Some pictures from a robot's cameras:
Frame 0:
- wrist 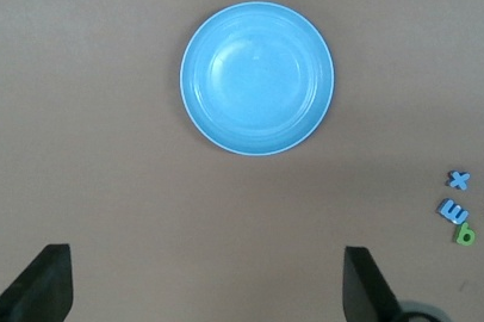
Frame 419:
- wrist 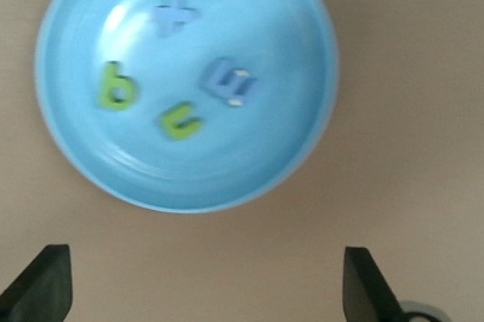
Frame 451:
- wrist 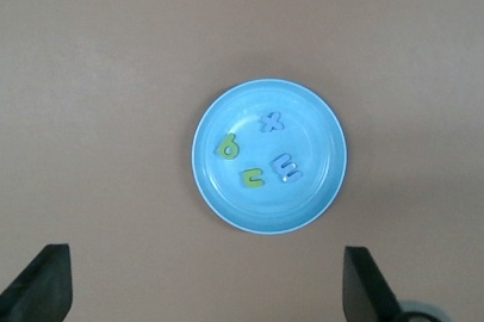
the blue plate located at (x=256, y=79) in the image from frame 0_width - 20.1 cm
